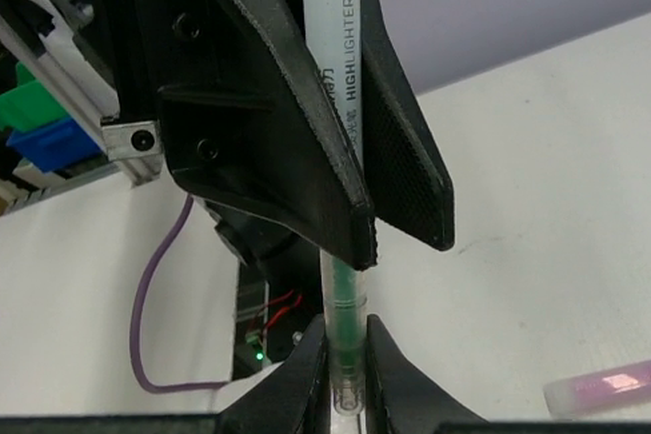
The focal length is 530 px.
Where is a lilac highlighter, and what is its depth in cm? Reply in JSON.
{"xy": [650, 379], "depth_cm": 36.0}
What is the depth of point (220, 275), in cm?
58.9
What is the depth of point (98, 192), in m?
0.80
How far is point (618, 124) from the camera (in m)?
0.52
